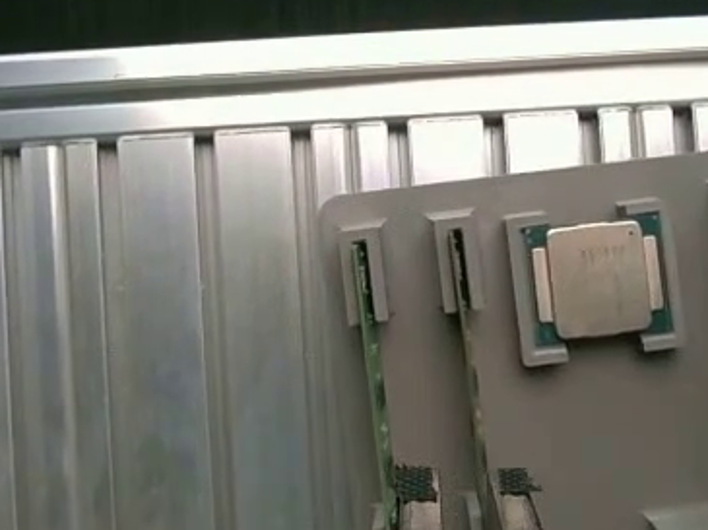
<question>Depth reading at the square silver processor chip seen at 600,280 (centimeters)? Don't use digits.</question>
<answer>Twenty-nine centimetres</answer>
<question>How far does the camera sit from the flat grey plastic tray seen at 604,443 (centimeters)? Don't use digits.</question>
<answer>Thirty centimetres</answer>
<question>Find the depth of pixel 367,198. Use centimeters. Don't use digits.</question>
<answer>Thirty-one centimetres</answer>
